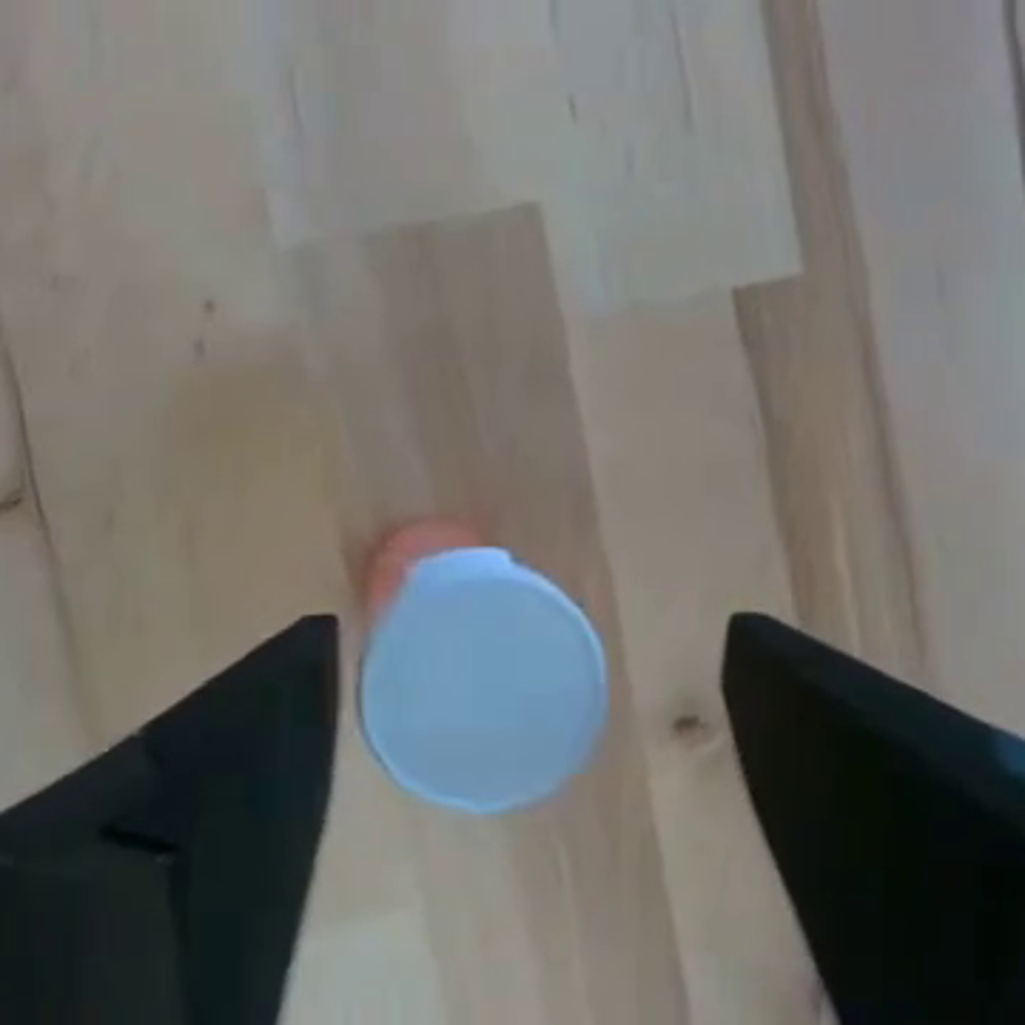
Input: I need the width of the small red bottle.
Output: 28 millimeters
Input: Estimate the distance from the camera to the small red bottle.
Output: 99 millimeters
